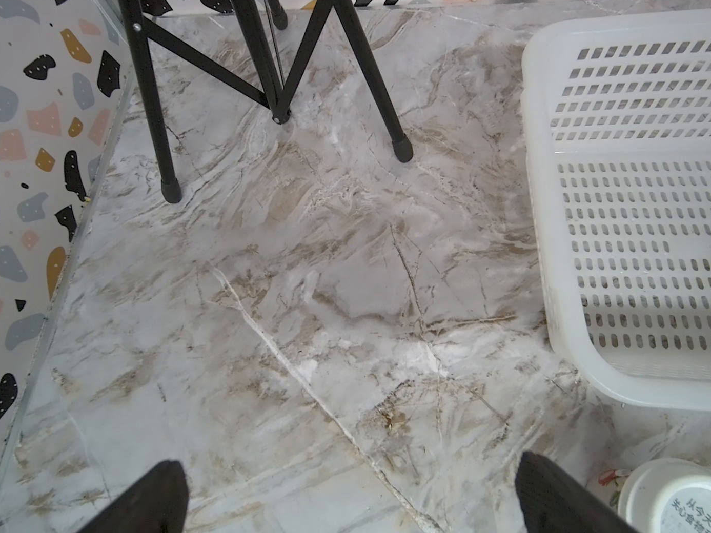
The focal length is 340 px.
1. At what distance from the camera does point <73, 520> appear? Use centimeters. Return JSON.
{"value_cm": 26.6}
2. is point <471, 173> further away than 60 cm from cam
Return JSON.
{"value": false}
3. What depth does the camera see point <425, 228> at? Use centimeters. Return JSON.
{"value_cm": 33.0}
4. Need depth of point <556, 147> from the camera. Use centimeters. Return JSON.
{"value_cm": 32.8}
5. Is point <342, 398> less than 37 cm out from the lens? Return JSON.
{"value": true}
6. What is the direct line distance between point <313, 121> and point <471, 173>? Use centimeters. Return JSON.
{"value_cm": 17.8}
